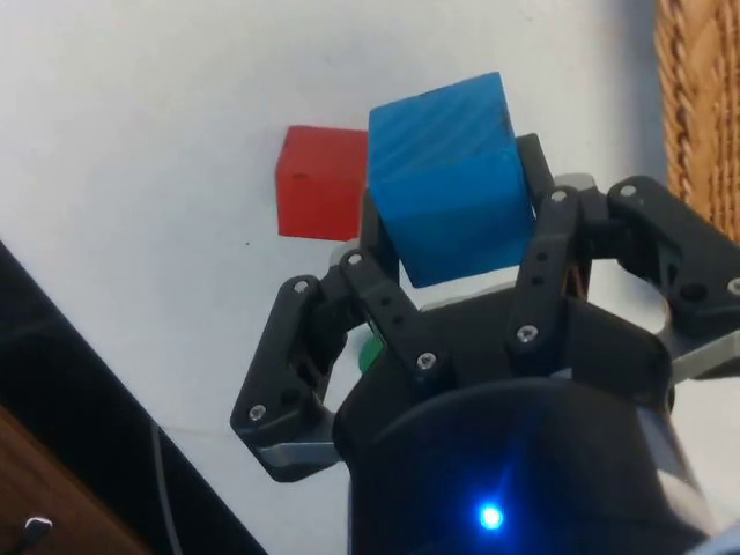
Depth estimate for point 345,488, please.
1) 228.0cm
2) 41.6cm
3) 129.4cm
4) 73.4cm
4)

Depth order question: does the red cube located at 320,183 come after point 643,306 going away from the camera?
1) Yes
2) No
2)

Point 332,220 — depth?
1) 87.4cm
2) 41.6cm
2)

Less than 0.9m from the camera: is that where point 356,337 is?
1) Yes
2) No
1)

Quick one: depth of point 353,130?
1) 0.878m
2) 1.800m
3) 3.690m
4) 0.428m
4)

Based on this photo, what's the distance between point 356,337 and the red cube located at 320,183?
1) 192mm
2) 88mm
1)

